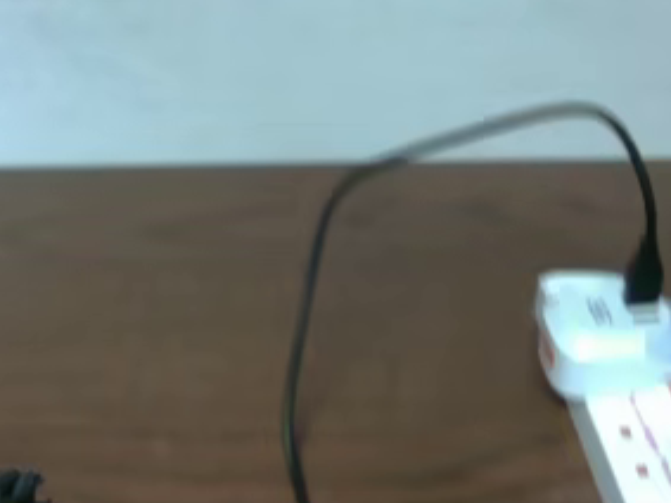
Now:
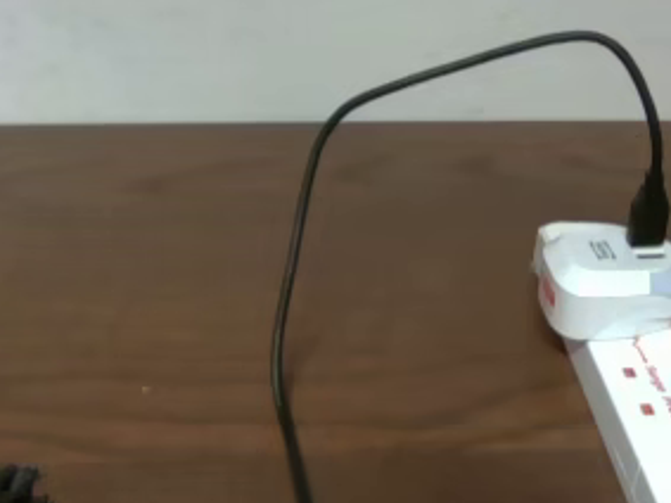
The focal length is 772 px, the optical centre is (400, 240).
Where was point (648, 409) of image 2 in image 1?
[643, 470]
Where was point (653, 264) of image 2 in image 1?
[648, 328]
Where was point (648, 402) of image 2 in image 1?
[643, 462]
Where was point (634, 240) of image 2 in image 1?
[629, 299]
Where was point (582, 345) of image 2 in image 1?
[580, 402]
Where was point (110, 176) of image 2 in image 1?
[123, 223]
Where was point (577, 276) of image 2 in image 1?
[575, 339]
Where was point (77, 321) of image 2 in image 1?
[95, 375]
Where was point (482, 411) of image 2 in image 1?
[485, 468]
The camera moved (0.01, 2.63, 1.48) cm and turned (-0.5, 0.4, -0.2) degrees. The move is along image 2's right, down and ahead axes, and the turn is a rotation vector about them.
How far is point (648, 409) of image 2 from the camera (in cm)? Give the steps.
Same point in image 1: (643, 470)
Lens distortion: small
With the camera's turn undone = (643, 470) rotated by (0.5, -0.4, 0.2) degrees = (636, 463)
Shift in y = 463 − 409 = 54 px
Pixels from centre = 463 − 240 = 223 px
Depth = (focal length × move down − pixels from centre × move ahead) ÷ shift = (772 × 2.63 − 223 × 1.48) ÷ 54 = (2030.36 − 330.04) ÷ 54 = 1700.32 ÷ 54 = 31.5 cm
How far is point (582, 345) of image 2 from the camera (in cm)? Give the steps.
Same point in image 1: (580, 402)
Lens distortion: small
With the camera's turn undone = (580, 402) rotated by (0.5, -0.4, 0.2) degrees = (573, 395)
Shift in y = 395 − 345 = 50 px
Pixels from centre = 395 − 240 = 155 px
Depth = (focal length × move down − pixels from centre × move ahead) ÷ shift = (772 × 2.63 − 155 × 1.48) ÷ 50 = (2030.36 − 229.4) ÷ 50 = 1800.96 ÷ 50 = 36.0 cm
